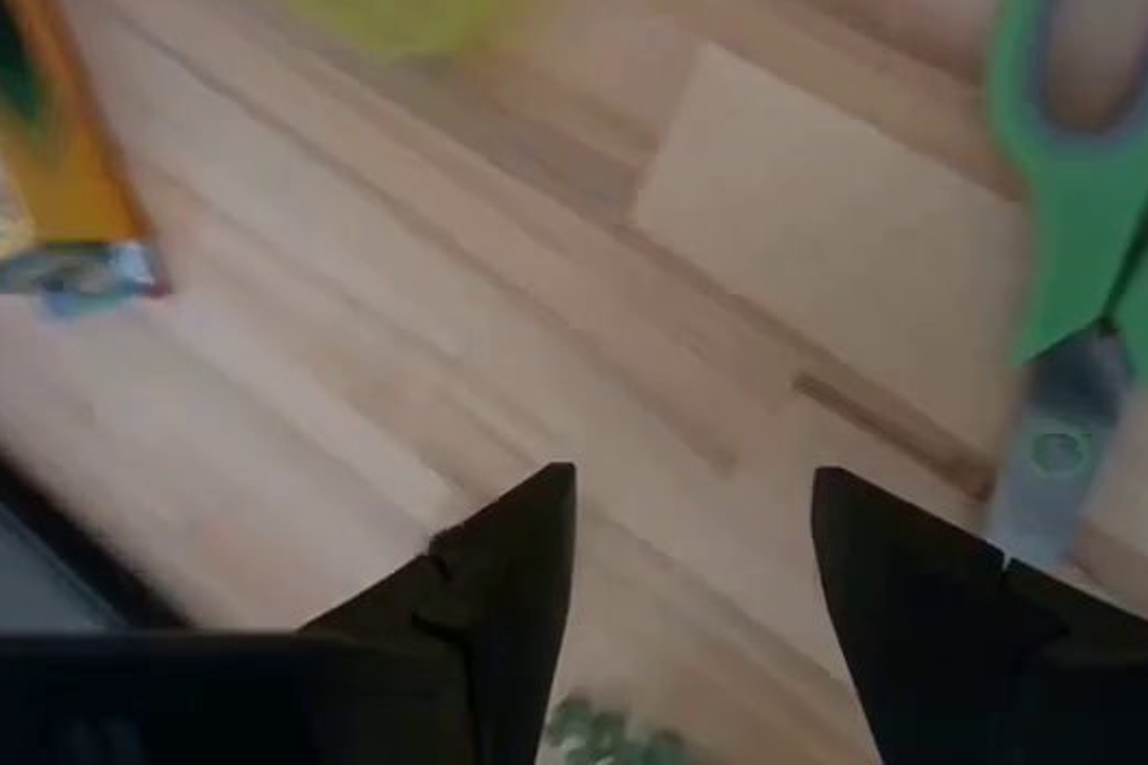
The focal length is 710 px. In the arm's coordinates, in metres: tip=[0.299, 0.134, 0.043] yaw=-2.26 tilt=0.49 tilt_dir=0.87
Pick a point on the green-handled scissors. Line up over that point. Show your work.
Green-handled scissors: pixel (1129, 223)
Where the gripper would land: (808, 393)
Offset right in the image: about 0.052 m
Offset up in the image: about 0.040 m
Image right, in the arm's axes = (cos(yaw), sin(yaw)) = (cos(-2.26), sin(-2.26)) = (-0.636, -0.772)
Image up, in the arm's axes = (-sin(yaw), cos(yaw)) = (0.772, -0.636)
Move = offset right * image right + offset up * image up = 0.052 * (-0.636, -0.772) + 0.040 * (0.772, -0.636) = (-0.002, -0.066) m
Target = tip + move = (0.299, 0.134) + (-0.002, -0.066) = (0.297, 0.068) m
Length of the move = sqrt((-0.002)^2 + (-0.066)^2) = 0.066 m
Already lined up (within 0.02 m)? 0.066 >= 0.02, so no
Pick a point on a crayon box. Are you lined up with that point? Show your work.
Crayon box: pixel (18, 142)
Where the gripper would land: (808, 393)
Offset right in the image: about -0.238 m
Offset up in the image: about 0.053 m
Image right, in the arm's axes = (cos(yaw), sin(yaw)) = (cos(-2.26), sin(-2.26)) = (-0.636, -0.772)
Image up, in the arm's axes = (-sin(yaw), cos(yaw)) = (0.772, -0.636)
Move = offset right * image right + offset up * image up = -0.238 * (-0.636, -0.772) + 0.053 * (0.772, -0.636) = (0.192, 0.150) m
Target = tip + move = (0.299, 0.134) + (0.192, 0.150) = (0.491, 0.284) m
Length of the move = sqrt(0.192^2 + 0.150^2) = 0.244 m
Lined up (within 0.02 m)? 0.244 >= 0.02, so no
